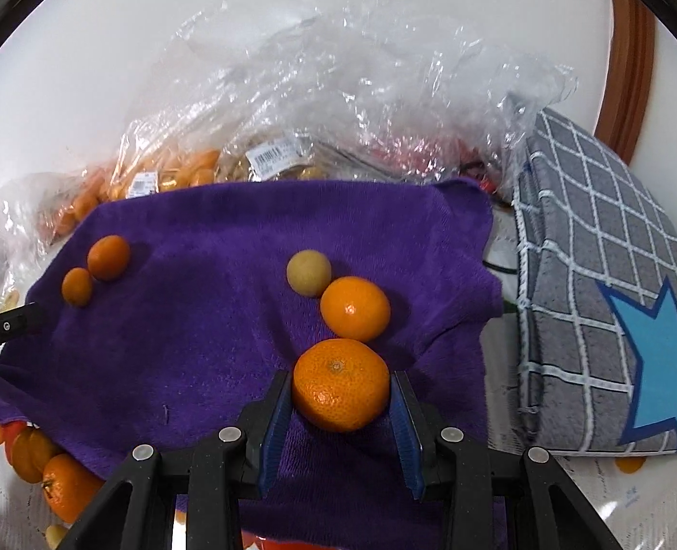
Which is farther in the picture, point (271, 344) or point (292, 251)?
point (292, 251)

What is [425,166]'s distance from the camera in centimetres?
22.6

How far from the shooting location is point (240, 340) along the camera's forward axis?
15.5 centimetres

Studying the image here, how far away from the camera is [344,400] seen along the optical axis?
100 millimetres

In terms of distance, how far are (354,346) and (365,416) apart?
2.9 cm

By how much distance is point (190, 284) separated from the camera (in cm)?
18.6

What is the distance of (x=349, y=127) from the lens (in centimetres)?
24.2

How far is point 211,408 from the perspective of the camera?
0.128 metres

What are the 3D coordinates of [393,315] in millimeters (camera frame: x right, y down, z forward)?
(31, 22, 160)

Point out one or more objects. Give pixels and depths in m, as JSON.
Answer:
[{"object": "mandarin", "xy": [341, 384], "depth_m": 0.103}, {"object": "pale yellow-green round fruit", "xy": [308, 272], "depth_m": 0.163}, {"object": "orange kumquat-like fruit", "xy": [355, 307], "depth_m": 0.138}]

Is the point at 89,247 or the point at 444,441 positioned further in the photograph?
the point at 89,247

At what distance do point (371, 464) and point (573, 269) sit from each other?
17.5 centimetres

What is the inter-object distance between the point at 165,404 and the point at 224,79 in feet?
1.041

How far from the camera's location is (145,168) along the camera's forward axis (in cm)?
27.4

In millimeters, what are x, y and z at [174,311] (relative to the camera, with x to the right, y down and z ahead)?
(-108, 22, 171)

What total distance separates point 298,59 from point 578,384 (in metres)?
0.343

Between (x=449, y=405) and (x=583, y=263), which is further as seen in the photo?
(x=583, y=263)

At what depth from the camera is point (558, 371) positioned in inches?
4.39
